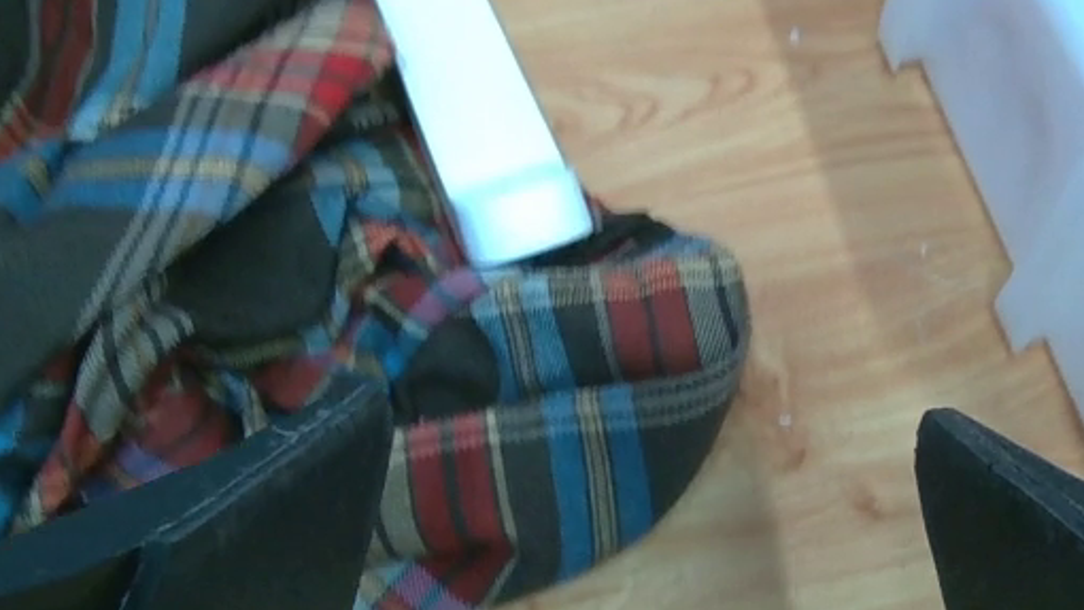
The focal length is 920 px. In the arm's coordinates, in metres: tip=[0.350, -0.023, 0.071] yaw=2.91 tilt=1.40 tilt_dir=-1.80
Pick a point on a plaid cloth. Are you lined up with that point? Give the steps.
Plaid cloth: pixel (94, 222)
Going straight down, the gripper lands at: (668, 512)
Error right in the image ≈ -0.103 m
Error up in the image ≈ 0.036 m
Image right, in the arm's axes = (cos(yaw), sin(yaw)) = (cos(2.91), sin(2.91)) = (-0.973, 0.230)
Image up, in the arm's axes = (-sin(yaw), cos(yaw)) = (-0.230, -0.973)
Move = error right × image right + error up × image up = -0.103 × (-0.973, 0.230) + 0.036 × (-0.230, -0.973) = (0.092, -0.059) m
New position = tip + move = (0.350, -0.023) + (0.092, -0.059) = (0.442, -0.082) m
Distance to move = √(0.092² + (-0.059)²) = 0.109 m
Lined up (within 0.02 m)? 0.109 ≥ 0.02, so no
